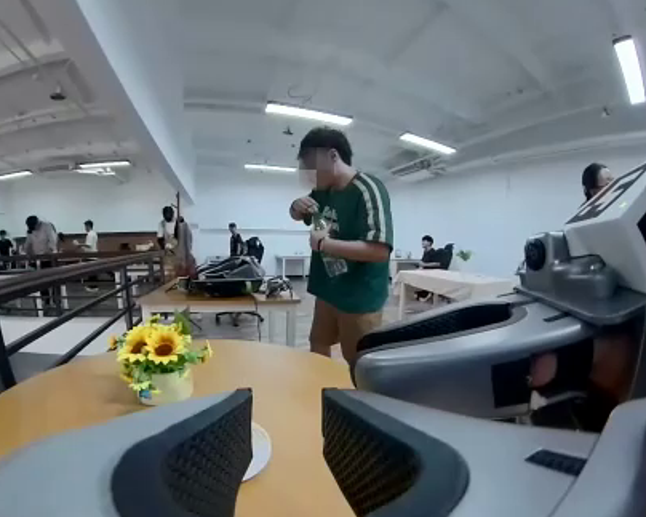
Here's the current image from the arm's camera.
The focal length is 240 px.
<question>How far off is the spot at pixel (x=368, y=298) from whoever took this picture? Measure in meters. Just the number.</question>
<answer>1.113</answer>
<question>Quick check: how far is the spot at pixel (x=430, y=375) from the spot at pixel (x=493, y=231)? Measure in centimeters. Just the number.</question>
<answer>576.8</answer>
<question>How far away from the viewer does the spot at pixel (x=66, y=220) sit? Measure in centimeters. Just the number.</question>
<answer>373.1</answer>
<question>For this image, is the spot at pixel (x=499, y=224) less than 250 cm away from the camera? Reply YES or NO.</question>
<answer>NO.</answer>
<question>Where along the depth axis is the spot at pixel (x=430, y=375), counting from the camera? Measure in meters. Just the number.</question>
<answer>0.086</answer>
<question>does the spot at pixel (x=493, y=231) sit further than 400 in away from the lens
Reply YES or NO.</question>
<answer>NO.</answer>
